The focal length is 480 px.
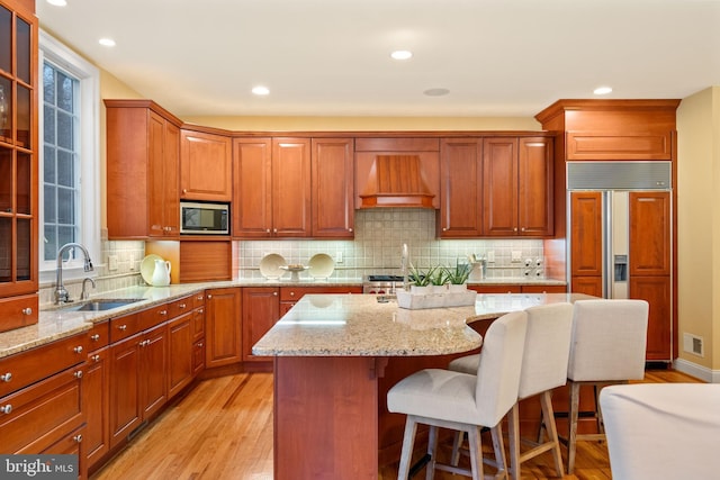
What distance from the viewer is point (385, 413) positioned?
2539mm

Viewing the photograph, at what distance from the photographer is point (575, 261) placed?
470 centimetres

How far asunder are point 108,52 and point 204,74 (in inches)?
28.5

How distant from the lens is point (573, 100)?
471 centimetres

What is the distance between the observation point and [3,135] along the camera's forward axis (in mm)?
2168

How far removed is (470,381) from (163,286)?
10.3ft

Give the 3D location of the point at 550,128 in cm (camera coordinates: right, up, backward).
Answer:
(204, 119, -511)

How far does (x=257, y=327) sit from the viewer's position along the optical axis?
15.5 ft

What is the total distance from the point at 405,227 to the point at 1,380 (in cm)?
405

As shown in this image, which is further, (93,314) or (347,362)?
(93,314)

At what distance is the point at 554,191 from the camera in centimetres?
502

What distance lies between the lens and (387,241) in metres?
5.31

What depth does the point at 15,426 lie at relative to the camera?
1.84m

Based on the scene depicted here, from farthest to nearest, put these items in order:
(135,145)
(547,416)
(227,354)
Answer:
(227,354), (135,145), (547,416)

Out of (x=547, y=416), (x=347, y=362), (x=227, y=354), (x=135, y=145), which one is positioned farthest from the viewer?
(x=227, y=354)

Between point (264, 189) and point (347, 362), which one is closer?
point (347, 362)

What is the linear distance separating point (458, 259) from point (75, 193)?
369cm

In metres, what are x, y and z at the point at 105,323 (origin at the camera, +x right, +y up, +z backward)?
(-1.39, -0.45, -2.61)

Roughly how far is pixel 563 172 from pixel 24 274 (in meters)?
4.52

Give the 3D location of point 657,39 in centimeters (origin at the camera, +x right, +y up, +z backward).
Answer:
(206, 139, -331)

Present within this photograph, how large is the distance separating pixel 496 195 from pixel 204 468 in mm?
3722

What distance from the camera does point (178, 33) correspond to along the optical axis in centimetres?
319
